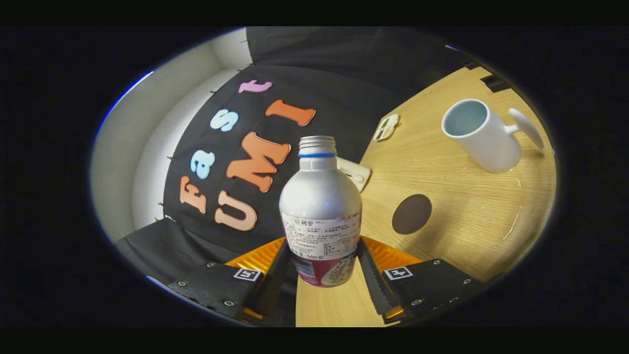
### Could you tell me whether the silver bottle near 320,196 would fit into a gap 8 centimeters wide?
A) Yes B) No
A)

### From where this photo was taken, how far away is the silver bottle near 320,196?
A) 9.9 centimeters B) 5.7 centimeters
A)

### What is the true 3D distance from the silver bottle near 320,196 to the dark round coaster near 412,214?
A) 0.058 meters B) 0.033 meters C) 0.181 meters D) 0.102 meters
C)

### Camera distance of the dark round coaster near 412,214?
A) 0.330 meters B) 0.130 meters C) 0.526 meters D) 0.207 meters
D)

